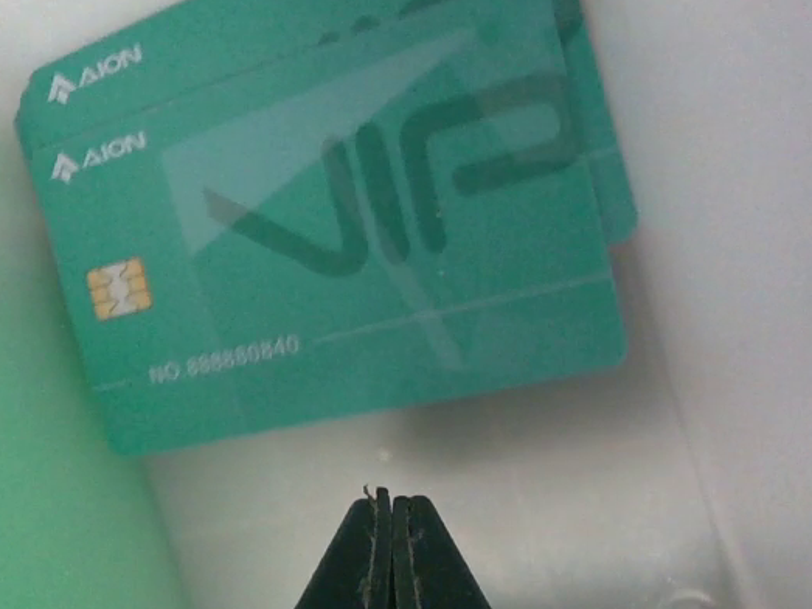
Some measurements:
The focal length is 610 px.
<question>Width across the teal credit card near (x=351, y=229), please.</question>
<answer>2.1 in</answer>
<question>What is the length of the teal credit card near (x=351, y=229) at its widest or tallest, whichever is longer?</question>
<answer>3.4 in</answer>
